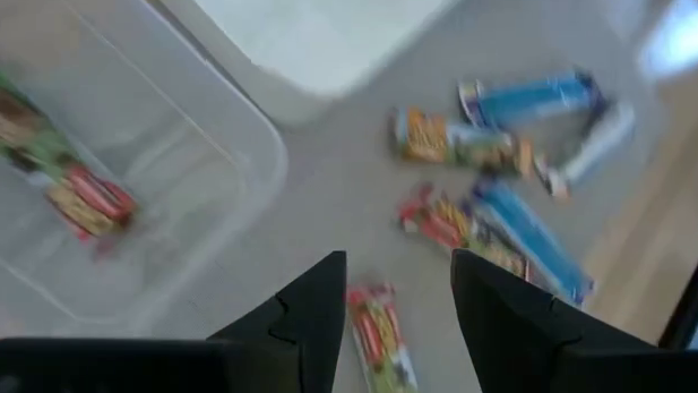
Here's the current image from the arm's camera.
what is distance of point [605, 91] to the camera
Tell me briefly. Point [605, 91] sits about 35.3 centimetres away.
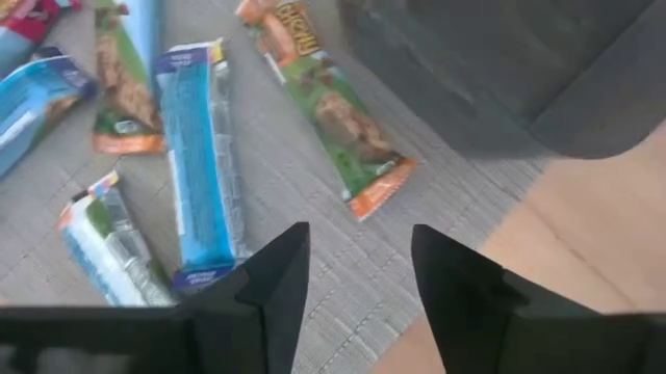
what is distance of point [35, 91] to the camera
Tell me briefly. Point [35, 91] sits about 17.8 centimetres away.
